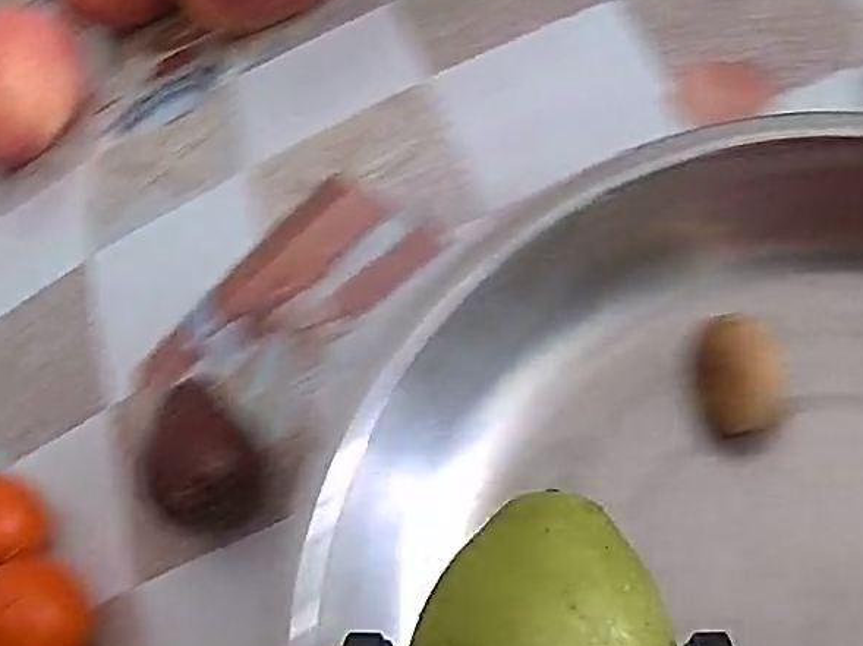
Left or right: in which direction does the small brown fruit at pixel (739, 364) need to move to be horizontally centred, with the camera kept still?
left
Looking at the gripper camera image, is the small brown fruit at pixel (739, 364) narrower than 9 mm? Return a boolean.
False
